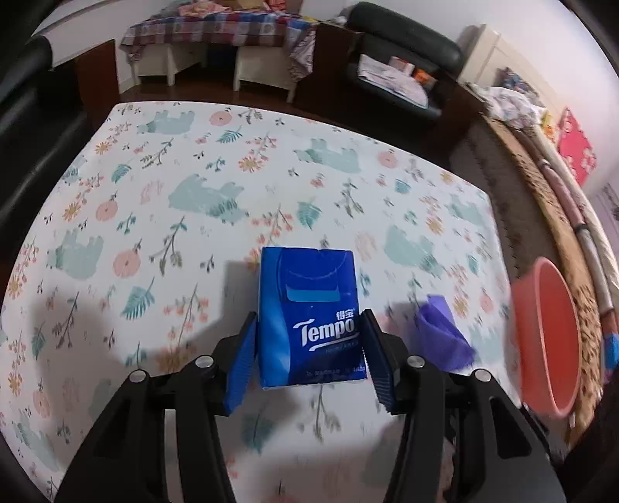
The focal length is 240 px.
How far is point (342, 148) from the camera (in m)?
0.23
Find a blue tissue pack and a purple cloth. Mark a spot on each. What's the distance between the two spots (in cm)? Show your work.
Blue tissue pack: pixel (308, 304), depth ≈ 11.4 cm
Purple cloth: pixel (437, 339), depth ≈ 12.9 cm
Offset in the image plane ≈ 8.7 cm
Depth offset = 12.9 - 11.4 = 1.5 cm
Distance = √(offset in the image plane² + depth offset²) = √(8.7² + 1.5²) = 8.8 cm
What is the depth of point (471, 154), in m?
0.92
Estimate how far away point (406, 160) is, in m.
0.24
